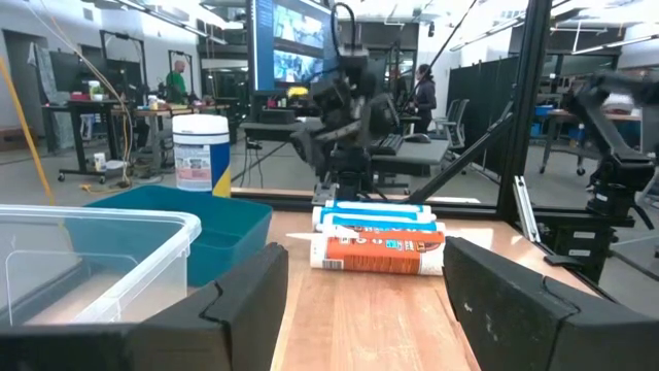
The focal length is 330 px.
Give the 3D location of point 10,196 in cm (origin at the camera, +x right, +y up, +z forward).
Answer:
(-309.6, -7.2, 317.8)

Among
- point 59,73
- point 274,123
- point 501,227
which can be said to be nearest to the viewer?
point 501,227

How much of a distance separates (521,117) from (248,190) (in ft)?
2.162

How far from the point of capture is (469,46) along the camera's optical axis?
16.497 feet

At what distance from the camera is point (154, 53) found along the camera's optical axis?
5147 millimetres

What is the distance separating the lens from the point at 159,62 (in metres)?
5.198

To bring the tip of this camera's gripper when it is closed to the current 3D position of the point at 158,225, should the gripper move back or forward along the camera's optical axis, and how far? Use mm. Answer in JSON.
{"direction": "forward", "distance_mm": 196}

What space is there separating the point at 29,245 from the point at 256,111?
1.072m

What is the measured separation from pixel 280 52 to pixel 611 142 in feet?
3.629

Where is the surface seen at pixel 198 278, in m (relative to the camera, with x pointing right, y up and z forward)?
(-0.180, -0.121, 0.447)

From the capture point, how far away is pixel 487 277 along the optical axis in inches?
3.10

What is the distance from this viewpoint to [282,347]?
1.154ft

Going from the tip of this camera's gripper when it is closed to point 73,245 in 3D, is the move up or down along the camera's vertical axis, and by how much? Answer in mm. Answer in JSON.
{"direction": "down", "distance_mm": 35}

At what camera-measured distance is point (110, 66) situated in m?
4.211

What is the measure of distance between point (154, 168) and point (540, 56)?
4484mm

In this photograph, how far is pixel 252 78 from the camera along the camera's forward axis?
1220 millimetres

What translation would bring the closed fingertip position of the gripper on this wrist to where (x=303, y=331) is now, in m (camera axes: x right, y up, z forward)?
(-0.043, -0.143, 0.268)

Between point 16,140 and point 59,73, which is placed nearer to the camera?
point 59,73

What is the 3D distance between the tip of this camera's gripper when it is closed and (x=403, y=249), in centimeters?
39.8

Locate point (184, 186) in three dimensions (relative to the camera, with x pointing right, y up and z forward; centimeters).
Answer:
(-29.0, 0.6, 65.4)

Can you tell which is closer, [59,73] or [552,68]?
[59,73]

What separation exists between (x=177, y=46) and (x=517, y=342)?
244.79 inches

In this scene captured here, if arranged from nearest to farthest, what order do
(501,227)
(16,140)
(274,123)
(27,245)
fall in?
(27,245)
(501,227)
(274,123)
(16,140)

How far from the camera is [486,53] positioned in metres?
4.988

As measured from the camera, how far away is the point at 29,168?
4.182m

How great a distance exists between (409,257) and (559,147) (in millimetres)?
6110

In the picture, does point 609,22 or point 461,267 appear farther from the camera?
point 609,22
